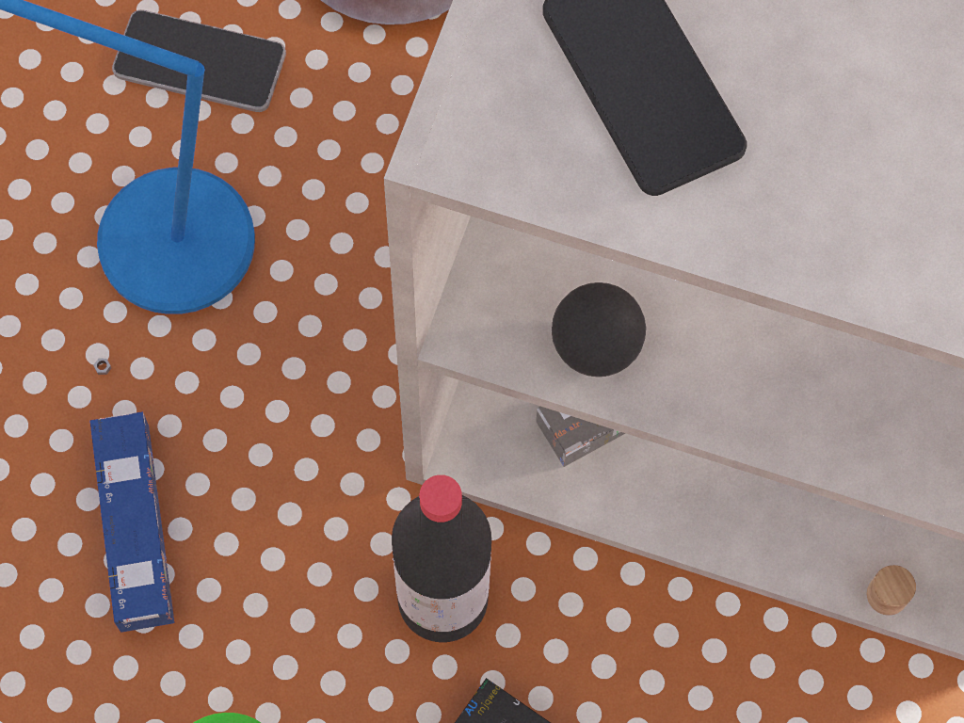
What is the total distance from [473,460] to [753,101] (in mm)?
608

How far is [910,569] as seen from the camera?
5.745 ft

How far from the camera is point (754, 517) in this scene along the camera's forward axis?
5.791 ft

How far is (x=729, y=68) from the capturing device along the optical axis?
1.25 m

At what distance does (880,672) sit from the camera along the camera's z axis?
173.6cm

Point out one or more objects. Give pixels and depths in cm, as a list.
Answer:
- box (131, 522): 173.4 cm
- bottle (441, 561): 154.3 cm

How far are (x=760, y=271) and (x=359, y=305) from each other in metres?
0.69

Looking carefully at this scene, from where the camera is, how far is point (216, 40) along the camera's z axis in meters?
1.93

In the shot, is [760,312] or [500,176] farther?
[760,312]

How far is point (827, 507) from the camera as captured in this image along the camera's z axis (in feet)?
5.80

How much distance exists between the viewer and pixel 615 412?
1487mm

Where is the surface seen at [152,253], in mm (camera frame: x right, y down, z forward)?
(-290, -95, 1840)

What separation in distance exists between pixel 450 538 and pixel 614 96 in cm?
41.7

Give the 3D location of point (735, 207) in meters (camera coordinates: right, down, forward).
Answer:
(0.149, -0.090, 1.223)

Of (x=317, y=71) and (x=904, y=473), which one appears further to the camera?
(x=317, y=71)

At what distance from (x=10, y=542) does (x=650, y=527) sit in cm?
54.1

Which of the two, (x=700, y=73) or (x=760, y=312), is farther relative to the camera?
(x=760, y=312)

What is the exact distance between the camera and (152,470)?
1.77m
